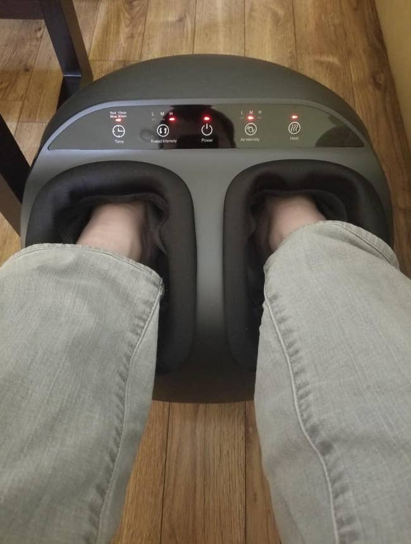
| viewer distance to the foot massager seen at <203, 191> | 33.5 in |
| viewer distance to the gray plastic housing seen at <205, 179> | 33.7 in |
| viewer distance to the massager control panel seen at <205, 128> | 34.8 in |
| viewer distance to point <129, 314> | 29.1 in |
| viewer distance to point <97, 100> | 35.3 in |
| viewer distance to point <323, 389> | 26.1 in |
